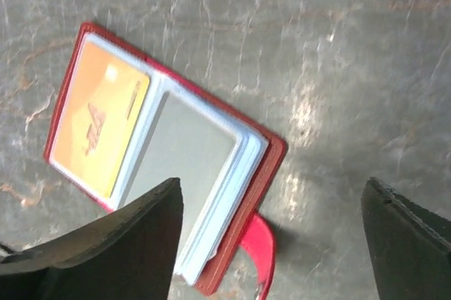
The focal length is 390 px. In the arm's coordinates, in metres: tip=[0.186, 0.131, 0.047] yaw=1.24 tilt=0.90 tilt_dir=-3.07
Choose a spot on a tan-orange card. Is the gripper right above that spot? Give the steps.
Tan-orange card: pixel (109, 84)
Where the gripper would land: (312, 169)
Offset right in the image ~ -0.126 m
Offset up in the image ~ 0.044 m
Image right, in the arm's axes = (cos(yaw), sin(yaw)) = (cos(1.24), sin(1.24)) = (0.325, 0.946)
Image up, in the arm's axes = (-sin(yaw), cos(yaw)) = (-0.946, 0.325)
Move = offset right * image right + offset up * image up = -0.126 * (0.325, 0.946) + 0.044 * (-0.946, 0.325) = (-0.083, -0.105) m
New position = tip + move = (0.186, 0.131) + (-0.083, -0.105) = (0.103, 0.026) m
Distance to move = sqrt((-0.083)**2 + (-0.105)**2) = 0.134 m
Lined up (within 0.02 m)? 0.134 >= 0.02, so no
